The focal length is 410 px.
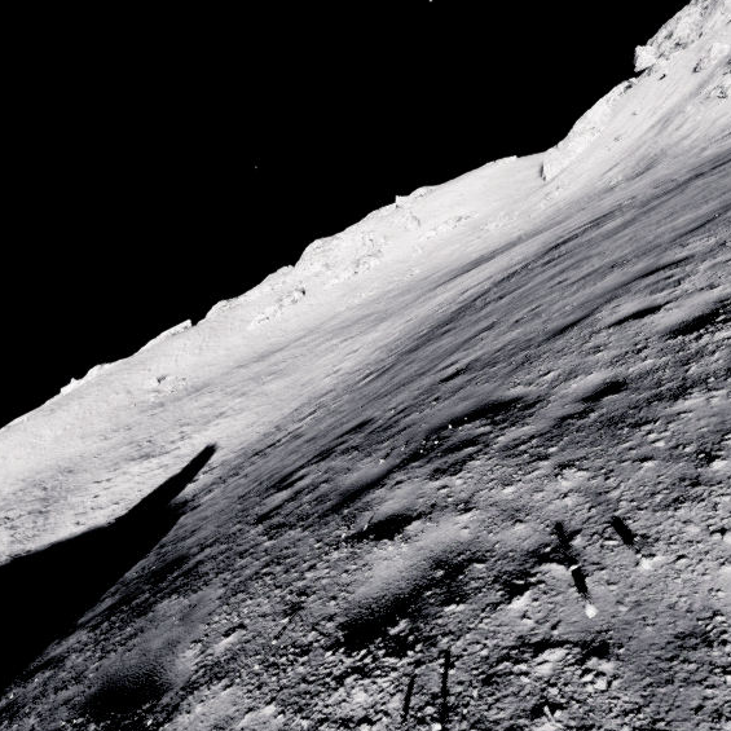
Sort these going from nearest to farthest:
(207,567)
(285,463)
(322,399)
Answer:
(207,567) → (285,463) → (322,399)

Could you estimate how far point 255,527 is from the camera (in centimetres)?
597

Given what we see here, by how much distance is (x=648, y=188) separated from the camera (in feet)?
77.1

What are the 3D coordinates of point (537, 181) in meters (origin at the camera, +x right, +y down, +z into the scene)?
(26.50, -28.24, 64.53)

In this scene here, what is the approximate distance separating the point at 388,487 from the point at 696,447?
102 inches

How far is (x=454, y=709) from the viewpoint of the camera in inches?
68.2

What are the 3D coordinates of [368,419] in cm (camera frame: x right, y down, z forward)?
(5, 114, 862)

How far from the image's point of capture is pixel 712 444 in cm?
242

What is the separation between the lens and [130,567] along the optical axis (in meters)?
11.0

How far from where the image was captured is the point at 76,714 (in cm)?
337

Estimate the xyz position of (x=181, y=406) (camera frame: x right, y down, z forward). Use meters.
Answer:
(-22.06, 5.01, 49.54)

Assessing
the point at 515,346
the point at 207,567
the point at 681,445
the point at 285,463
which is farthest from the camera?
the point at 285,463

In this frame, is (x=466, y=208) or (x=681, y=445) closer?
(x=681, y=445)

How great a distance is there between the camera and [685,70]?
49.9m

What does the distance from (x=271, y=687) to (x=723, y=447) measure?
2.99 m

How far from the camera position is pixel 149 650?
381 centimetres

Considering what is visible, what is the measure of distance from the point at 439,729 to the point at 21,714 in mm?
5207

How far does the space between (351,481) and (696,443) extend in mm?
3630

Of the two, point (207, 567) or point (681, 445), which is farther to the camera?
point (207, 567)

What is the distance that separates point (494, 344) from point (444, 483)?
5.14 m

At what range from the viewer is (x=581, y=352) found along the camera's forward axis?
4.96 meters

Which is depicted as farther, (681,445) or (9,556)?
(9,556)

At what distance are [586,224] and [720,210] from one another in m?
14.1
